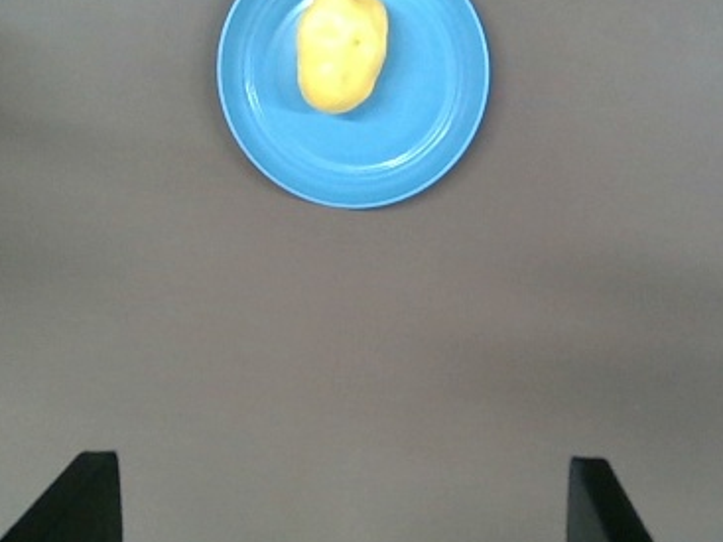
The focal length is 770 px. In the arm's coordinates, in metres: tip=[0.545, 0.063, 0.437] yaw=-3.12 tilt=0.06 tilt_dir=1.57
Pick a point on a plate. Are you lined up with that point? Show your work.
Plate: pixel (377, 154)
Going straight down, the gripper lands at: (381, 176)
Gap right in the image ≈ -0.004 m
Gap up in the image ≈ 0.016 m
Image right, in the arm's axes = (cos(yaw), sin(yaw)) = (cos(-3.12), sin(-3.12)) = (-1.000, -0.022)
Image up, in the arm's axes = (-sin(yaw), cos(yaw)) = (0.022, -1.000)
Move = gap right × image right + gap up × image up = -0.004 × (-1.000, -0.022) + 0.016 × (0.022, -1.000) = (0.004, -0.016) m
New position = tip + move = (0.545, 0.063) + (0.004, -0.016) = (0.549, 0.047) m
Length of the move = √(0.004² + (-0.016)²) = 0.016 m
Lined up (within 0.02 m)? 0.016 < 0.02, so yes
